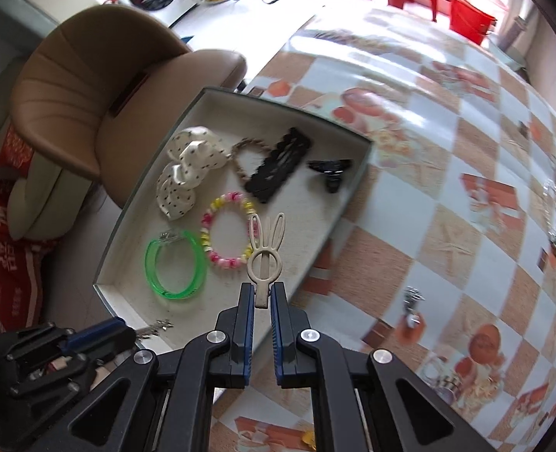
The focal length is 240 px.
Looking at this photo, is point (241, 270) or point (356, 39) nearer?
point (241, 270)

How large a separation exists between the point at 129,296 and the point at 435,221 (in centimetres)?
35.7

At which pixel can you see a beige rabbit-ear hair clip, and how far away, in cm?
[265, 249], 13.2 cm

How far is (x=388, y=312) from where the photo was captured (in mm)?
187

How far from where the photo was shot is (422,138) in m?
0.21

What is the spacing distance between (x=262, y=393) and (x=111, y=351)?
15.0 centimetres

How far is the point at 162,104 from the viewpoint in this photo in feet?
1.57

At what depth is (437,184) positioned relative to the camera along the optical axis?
199 mm

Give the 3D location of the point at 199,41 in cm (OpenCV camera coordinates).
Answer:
(-50.8, -126.9, 119.8)

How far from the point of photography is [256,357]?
204 millimetres

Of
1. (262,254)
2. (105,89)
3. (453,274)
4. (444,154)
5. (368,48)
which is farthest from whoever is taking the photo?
(105,89)

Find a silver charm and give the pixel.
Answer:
(411, 307)

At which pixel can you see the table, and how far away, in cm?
(440, 207), 19.4 cm

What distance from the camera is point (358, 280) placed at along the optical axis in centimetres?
20.0

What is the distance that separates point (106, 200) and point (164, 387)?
4.499ft

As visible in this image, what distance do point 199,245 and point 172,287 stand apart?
0.193ft

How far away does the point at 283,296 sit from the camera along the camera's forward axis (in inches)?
4.27

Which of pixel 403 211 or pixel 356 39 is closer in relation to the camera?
pixel 403 211

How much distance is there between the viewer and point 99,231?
103.4cm

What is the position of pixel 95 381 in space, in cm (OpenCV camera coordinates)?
(-11.6, 10.1, 9.3)
